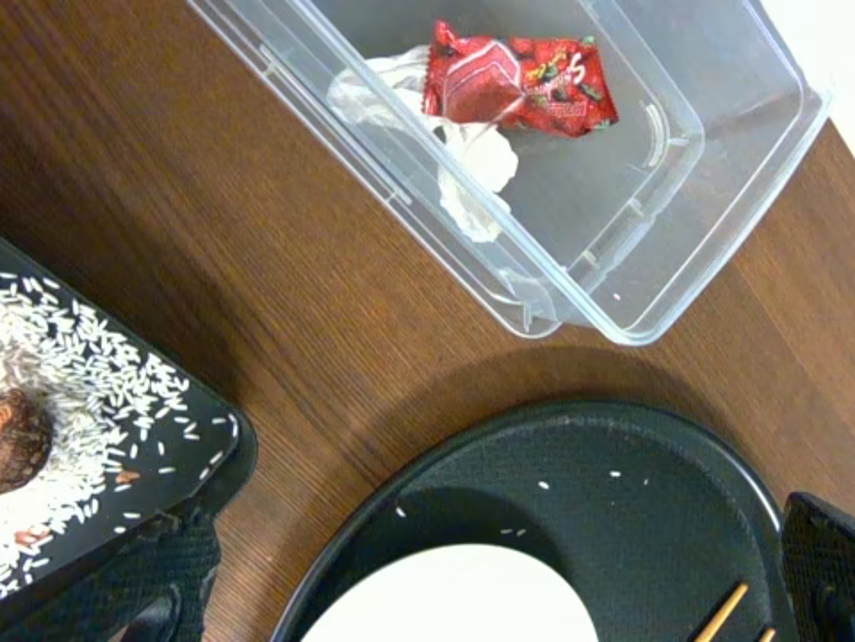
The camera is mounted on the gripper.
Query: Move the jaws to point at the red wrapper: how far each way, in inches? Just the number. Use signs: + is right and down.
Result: (+0.3, -2.1)
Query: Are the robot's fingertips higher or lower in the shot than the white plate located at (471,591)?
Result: higher
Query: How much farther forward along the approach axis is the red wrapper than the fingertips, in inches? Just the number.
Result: 10.3
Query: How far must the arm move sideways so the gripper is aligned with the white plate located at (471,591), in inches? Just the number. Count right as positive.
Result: -0.7
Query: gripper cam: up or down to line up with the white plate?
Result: down
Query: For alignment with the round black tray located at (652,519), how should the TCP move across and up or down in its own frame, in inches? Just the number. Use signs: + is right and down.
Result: (+3.8, +8.2)
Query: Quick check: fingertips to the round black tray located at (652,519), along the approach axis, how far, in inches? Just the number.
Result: 8.3
